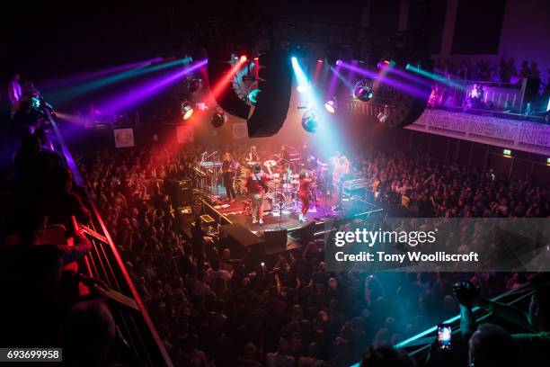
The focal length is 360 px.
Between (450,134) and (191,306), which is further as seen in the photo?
(450,134)

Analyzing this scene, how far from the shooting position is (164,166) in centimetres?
1334

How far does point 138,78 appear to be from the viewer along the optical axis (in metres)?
17.2

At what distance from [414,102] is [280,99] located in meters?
2.23

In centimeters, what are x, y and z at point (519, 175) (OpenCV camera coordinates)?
(907, -28, 1340)

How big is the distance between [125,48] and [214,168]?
288 inches

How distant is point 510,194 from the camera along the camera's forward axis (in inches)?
390

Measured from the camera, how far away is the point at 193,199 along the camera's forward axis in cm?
1202

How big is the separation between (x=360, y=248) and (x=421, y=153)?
32.1 feet

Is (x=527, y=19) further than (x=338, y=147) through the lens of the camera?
No

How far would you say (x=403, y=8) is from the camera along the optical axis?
58.5 feet

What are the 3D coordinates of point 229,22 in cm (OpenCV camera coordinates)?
(-76, -268, 604)

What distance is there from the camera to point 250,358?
423 cm

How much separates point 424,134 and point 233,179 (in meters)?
9.48

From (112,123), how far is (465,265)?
47.5 ft

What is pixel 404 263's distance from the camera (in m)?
7.86

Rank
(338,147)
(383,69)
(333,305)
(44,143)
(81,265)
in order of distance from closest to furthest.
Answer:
(81,265), (44,143), (333,305), (383,69), (338,147)

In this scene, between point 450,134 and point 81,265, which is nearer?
point 81,265

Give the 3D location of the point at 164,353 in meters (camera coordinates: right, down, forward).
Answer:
(-0.55, 0.84, 1.79)

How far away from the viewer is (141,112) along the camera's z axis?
57.1ft

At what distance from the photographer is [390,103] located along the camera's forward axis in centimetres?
1442

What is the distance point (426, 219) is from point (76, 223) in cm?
906

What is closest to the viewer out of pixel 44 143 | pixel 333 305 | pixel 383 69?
pixel 44 143
